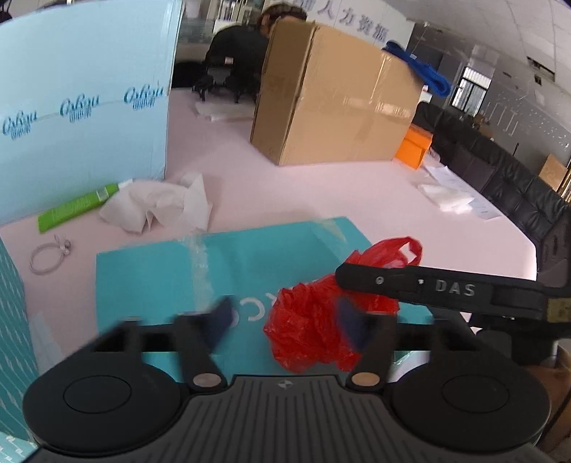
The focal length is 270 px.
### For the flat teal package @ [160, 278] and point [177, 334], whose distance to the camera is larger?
flat teal package @ [160, 278]

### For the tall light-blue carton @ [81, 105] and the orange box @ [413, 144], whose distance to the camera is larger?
orange box

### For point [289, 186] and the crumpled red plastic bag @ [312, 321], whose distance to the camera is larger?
point [289, 186]

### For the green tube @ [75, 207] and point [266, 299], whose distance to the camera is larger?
green tube @ [75, 207]

